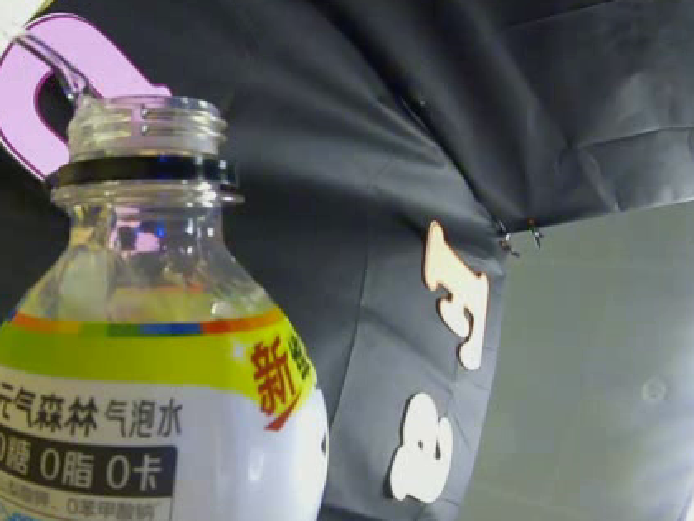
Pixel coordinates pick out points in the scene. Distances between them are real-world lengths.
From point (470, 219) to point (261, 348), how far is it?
64.06 inches

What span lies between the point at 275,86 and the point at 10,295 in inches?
27.69

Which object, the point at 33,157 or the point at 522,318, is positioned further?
the point at 522,318

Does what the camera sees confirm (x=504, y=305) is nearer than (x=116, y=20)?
No

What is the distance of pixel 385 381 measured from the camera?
1.113 m

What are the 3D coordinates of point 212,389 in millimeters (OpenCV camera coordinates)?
(-16, 18, 63)

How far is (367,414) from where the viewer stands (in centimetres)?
103.7

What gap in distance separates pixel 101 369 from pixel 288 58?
1.126 m

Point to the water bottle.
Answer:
(149, 492)

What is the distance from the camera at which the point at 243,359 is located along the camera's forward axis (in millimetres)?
68

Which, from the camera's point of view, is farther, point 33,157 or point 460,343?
point 460,343

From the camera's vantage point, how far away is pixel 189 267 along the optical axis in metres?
0.075

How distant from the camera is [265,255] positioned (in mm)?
912

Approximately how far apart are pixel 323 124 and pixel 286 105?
0.358 feet

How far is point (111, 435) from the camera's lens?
55 millimetres

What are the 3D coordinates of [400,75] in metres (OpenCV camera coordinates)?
(0.162, -0.508, 1.253)

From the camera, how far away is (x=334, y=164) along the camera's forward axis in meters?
1.139

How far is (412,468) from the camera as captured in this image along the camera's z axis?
1141mm
